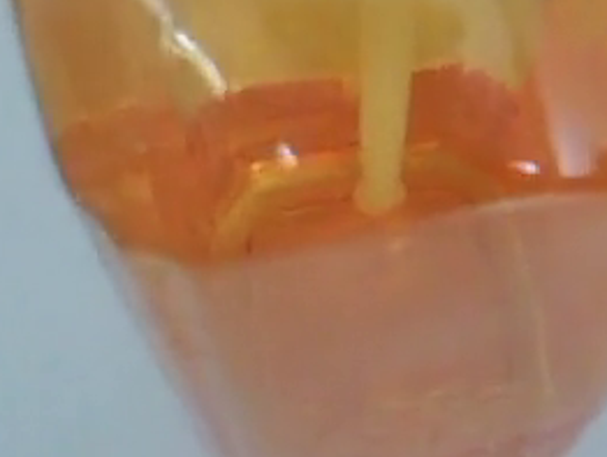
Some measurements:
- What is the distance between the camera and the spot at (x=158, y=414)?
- 28.0 centimeters.
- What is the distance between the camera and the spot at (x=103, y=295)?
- 29.3 centimeters.
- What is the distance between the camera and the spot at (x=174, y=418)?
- 28.0 centimeters.
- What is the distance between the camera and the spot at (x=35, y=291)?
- 29.4 centimeters.
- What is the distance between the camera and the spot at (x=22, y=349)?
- 28.8 centimeters.
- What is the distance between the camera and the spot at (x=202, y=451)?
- 27.6 centimeters.
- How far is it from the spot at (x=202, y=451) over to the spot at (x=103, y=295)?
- 4.7 centimeters.
